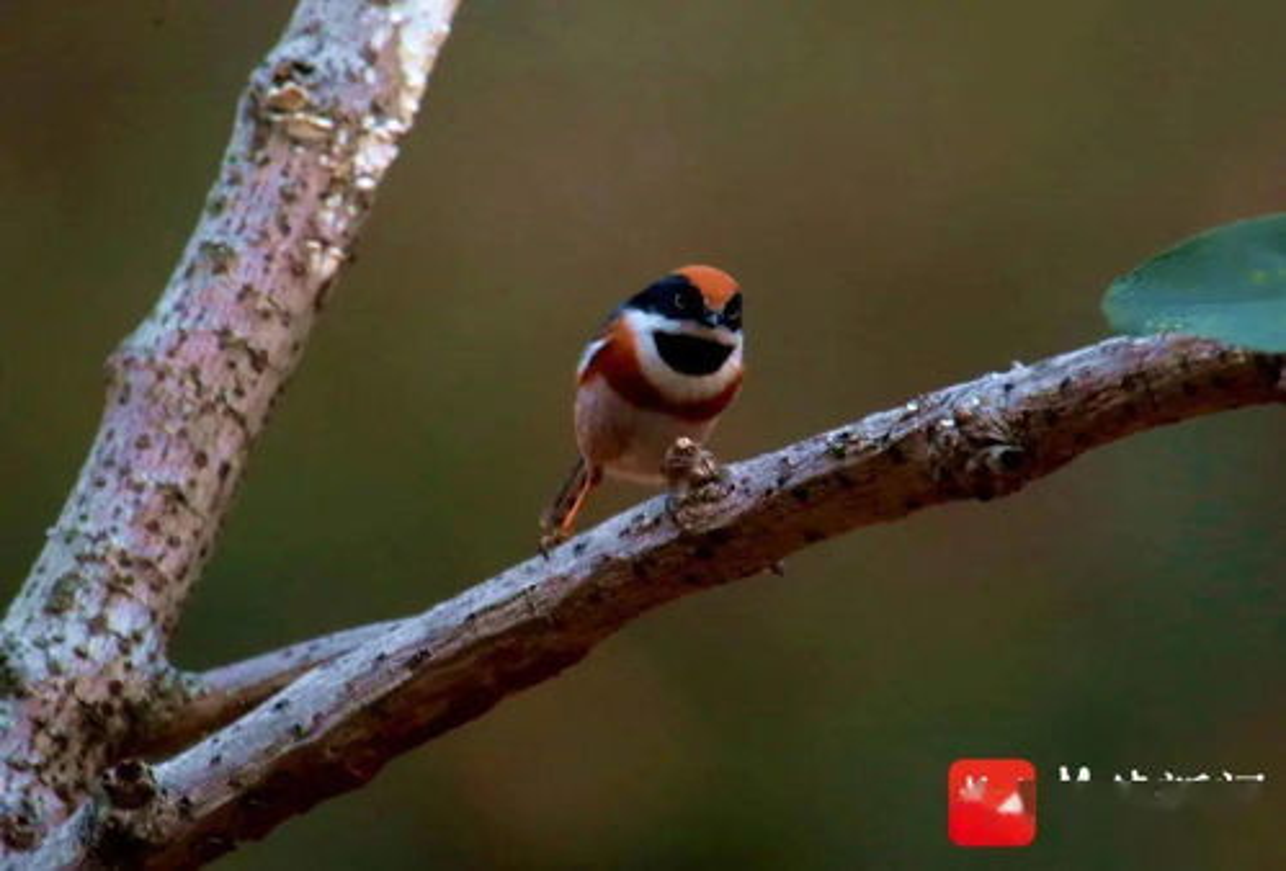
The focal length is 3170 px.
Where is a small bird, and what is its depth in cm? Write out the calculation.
Pixel: (650, 382)
Opposite edges: (542, 547), (725, 274)
Size in the image = √((725 − 542)² + (547 − 274)²) = 329 px
True size ≈ 9.0 cm
Distance = focal length × true size ÷ size in the image = 3170 × 9.0 ÷ 329 = 86.7 cm
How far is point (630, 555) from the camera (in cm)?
72.7
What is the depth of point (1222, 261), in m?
0.537
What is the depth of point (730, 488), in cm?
70.8
